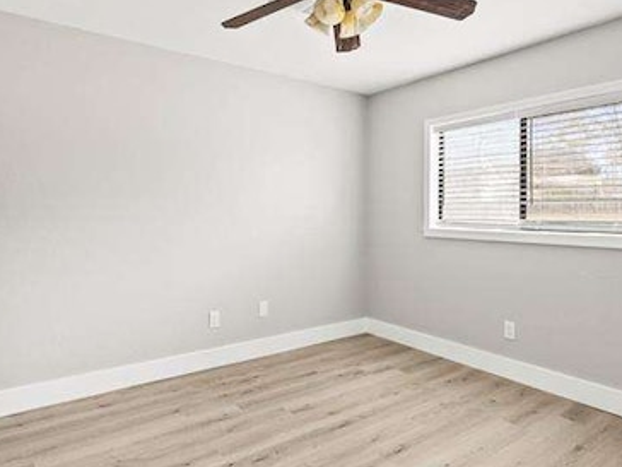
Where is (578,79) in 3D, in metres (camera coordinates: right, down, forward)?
(1.76, -1.02, 3.03)

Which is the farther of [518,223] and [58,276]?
[518,223]

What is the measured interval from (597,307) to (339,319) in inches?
86.9

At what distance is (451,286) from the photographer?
3.92 metres

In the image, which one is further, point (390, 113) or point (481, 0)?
point (390, 113)

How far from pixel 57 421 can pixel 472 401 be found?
8.41 ft

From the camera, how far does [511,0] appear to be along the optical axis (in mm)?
2560

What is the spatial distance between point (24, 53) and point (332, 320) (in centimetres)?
325

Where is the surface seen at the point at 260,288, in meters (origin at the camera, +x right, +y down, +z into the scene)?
(-0.43, 0.45, 3.97)

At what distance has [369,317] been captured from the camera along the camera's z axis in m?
4.72

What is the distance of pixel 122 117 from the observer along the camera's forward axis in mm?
3165

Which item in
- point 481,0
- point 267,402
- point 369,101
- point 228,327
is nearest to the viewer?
point 481,0

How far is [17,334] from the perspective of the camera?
113 inches

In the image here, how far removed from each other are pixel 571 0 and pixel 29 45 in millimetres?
3238

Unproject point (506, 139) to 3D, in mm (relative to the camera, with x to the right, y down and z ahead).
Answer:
(1516, -738, 3591)

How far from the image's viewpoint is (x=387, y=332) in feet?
14.8

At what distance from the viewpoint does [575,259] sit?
3115 mm

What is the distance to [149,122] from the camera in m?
3.29

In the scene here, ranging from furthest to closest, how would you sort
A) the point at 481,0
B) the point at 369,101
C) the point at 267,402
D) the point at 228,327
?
the point at 369,101
the point at 228,327
the point at 267,402
the point at 481,0

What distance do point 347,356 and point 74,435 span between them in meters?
2.13

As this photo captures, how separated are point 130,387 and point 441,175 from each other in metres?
3.01

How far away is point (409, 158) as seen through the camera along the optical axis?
4254mm
